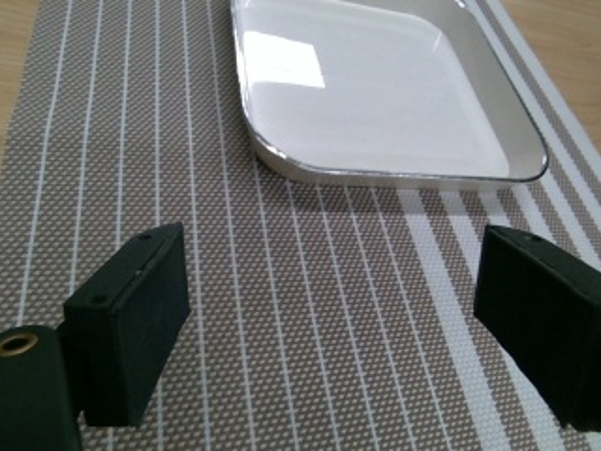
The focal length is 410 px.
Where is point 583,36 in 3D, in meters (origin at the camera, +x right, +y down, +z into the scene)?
(0.226, -0.151, 0.326)

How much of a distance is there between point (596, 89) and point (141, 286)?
33.6cm

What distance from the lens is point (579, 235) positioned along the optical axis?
202 millimetres

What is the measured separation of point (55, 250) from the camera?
0.13m

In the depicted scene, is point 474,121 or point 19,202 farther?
point 474,121

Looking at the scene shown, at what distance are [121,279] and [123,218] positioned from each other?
75 mm

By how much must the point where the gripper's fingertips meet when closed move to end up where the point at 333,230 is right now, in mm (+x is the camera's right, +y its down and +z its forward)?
(4, -6, 48)

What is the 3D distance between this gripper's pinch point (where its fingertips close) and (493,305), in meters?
0.04

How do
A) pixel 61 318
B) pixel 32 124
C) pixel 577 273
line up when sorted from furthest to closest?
pixel 32 124 > pixel 61 318 > pixel 577 273

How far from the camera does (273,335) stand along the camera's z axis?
134mm

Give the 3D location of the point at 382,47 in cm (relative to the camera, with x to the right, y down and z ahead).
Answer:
(4.7, -10.3, 23.5)

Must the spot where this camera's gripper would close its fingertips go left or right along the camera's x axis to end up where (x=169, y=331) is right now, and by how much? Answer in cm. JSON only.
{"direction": "left", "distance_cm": 3.6}

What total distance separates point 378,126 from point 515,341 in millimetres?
135

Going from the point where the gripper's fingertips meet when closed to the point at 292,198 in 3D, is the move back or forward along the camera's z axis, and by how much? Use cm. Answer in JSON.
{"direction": "forward", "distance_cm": 5.0}

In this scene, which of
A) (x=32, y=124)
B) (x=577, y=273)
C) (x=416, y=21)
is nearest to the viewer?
(x=577, y=273)

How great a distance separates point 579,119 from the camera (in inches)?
10.22

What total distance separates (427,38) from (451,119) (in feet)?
0.23

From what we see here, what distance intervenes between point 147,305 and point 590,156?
265 mm

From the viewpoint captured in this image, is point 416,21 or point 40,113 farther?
point 416,21

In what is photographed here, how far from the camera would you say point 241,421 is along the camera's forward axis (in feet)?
0.39

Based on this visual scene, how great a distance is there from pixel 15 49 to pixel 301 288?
150mm

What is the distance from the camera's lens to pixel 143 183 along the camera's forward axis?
0.15 meters

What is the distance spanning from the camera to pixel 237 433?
0.12 m

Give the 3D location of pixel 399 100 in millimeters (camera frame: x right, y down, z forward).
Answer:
(52, -66, 215)

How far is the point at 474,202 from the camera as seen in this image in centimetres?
19.2

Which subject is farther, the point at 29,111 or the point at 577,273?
the point at 29,111

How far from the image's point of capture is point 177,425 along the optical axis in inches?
4.46
